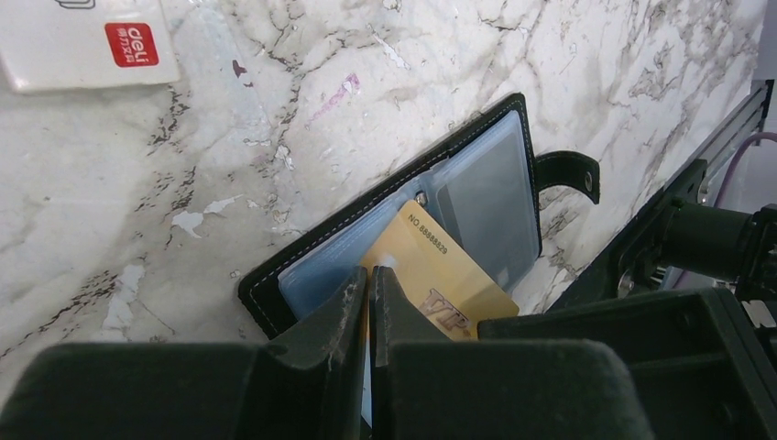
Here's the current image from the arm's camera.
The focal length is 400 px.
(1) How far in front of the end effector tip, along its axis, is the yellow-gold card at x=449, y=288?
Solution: 1.0 centimeters
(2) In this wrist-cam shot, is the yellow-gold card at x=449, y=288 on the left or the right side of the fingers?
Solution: right
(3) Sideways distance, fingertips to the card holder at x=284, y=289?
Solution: left by 3.0 centimeters
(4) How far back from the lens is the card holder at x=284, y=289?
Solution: 13.7 centimeters
